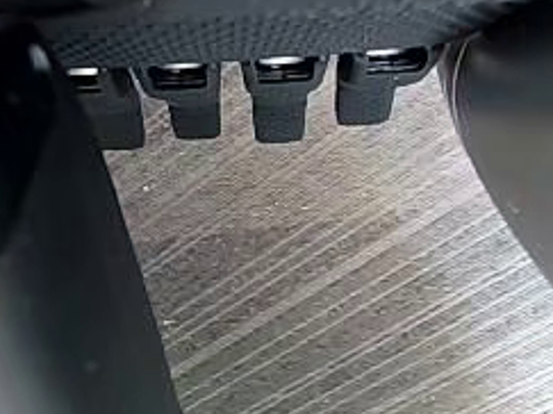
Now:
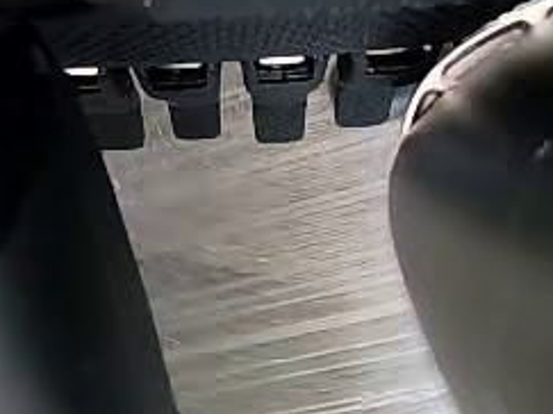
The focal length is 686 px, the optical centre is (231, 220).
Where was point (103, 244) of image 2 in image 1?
on the gripper
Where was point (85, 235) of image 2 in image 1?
on the gripper
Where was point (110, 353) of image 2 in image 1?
on the gripper
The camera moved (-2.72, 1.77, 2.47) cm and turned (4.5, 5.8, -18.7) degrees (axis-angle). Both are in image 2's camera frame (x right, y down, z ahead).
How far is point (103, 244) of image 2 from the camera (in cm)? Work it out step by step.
Match in image 1: it moves with the camera, so can't triangulate
Depth by eye ≈ 6.8 cm
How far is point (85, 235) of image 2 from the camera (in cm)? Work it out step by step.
Match in image 1: it moves with the camera, so can't triangulate
Depth by eye ≈ 6.2 cm
